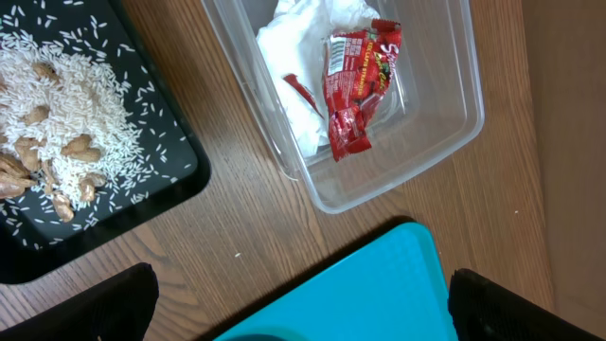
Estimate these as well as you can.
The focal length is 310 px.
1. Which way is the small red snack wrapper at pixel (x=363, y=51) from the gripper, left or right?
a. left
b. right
b
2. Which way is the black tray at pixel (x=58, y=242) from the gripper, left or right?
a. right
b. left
b
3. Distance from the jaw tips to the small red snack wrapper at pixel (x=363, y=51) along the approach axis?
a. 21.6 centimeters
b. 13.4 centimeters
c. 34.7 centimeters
a
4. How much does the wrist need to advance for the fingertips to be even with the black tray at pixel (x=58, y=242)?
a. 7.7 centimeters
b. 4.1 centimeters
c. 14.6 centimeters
c
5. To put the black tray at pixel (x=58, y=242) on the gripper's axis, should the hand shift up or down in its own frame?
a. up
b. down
b
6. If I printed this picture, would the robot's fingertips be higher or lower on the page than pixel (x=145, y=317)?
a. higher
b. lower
a
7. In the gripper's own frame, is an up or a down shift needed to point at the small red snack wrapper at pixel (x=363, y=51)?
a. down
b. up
b
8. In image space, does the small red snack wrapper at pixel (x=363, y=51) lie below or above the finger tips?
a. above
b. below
a
